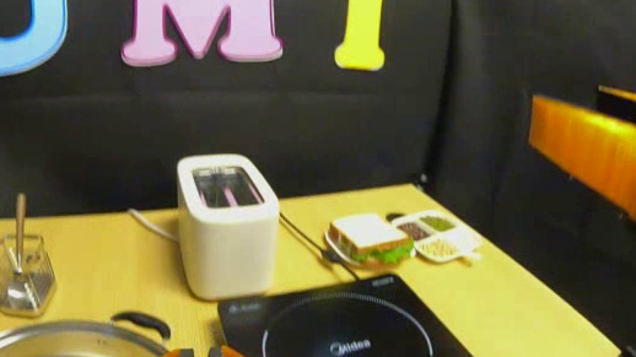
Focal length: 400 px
Prompt: What's the depth to the spot at (x=186, y=70)? I need it in centimeters.
Response: Roughly 76 centimetres from the viewpoint.

Prompt: I need to know which of the spot at (x=500, y=10) and the spot at (x=392, y=232) is farther from the camera.
Response: I'd go with the spot at (x=500, y=10).

Prompt: Is the spot at (x=91, y=11) more in the foreground than the spot at (x=491, y=146)? Reply YES or NO.
Response: YES

Prompt: At what distance from the camera does the spot at (x=373, y=98) appear? I need it in centimeters.
Response: I'd estimate 100 centimetres.

